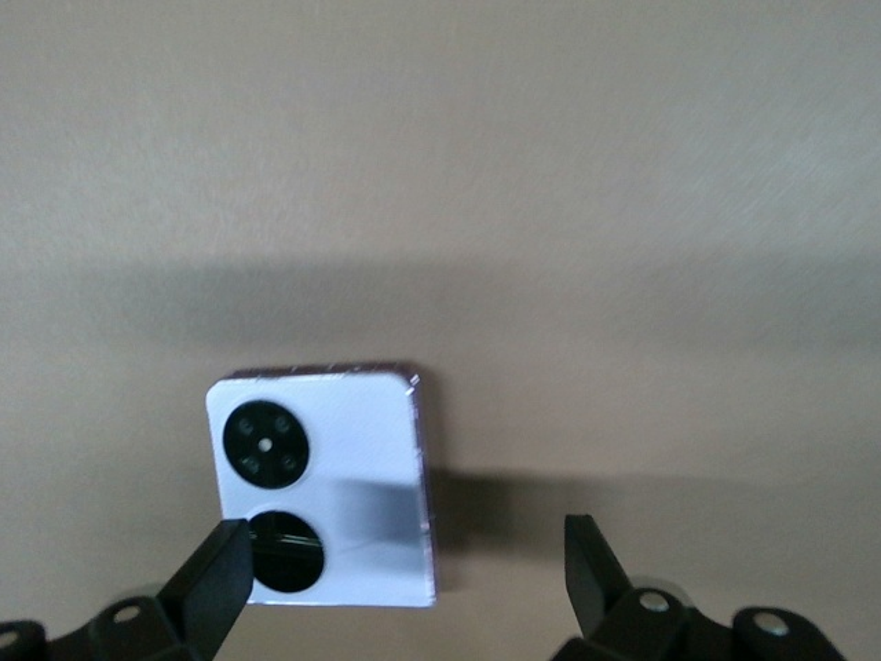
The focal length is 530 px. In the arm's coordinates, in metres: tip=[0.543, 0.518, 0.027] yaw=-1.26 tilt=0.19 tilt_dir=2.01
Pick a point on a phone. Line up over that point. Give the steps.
Phone: at (324, 478)
Spot straight below the gripper: (412, 518)
Error right in the picture: about -0.028 m
Error up in the picture: about 0.013 m
Picture right, in the arm's axes = (cos(yaw), sin(yaw)) = (cos(-1.26), sin(-1.26)) = (0.306, -0.952)
Picture up, in the arm's axes = (-sin(yaw), cos(yaw)) = (0.952, 0.306)
Move = error right * picture right + error up * picture up = -0.028 * (0.306, -0.952) + 0.013 * (0.952, 0.306) = (0.004, 0.031) m
Goal = tip + move = (0.543, 0.518) + (0.004, 0.031) = (0.547, 0.549) m
Distance to move = sqrt(0.004^2 + 0.031^2) = 0.031 m
Lined up before moving (within 0.02 m)? 0.031 >= 0.02, so no
